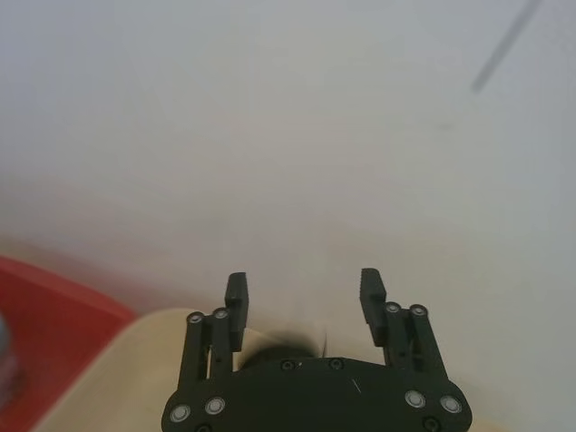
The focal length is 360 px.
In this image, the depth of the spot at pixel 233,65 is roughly 22.7 centimeters.
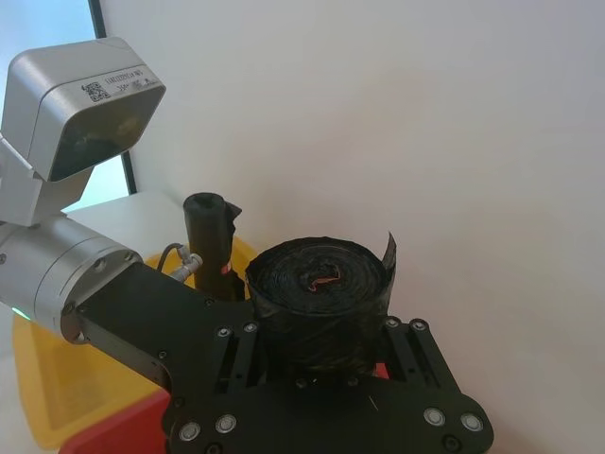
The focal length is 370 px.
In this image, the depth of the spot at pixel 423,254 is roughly 30.4 centimeters.
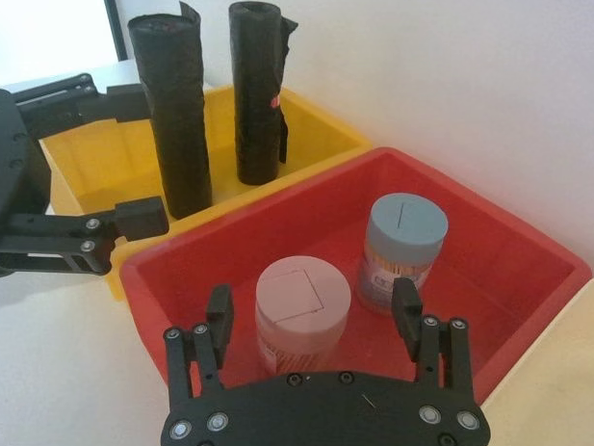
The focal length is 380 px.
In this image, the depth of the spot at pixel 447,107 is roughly 31.6 centimeters.
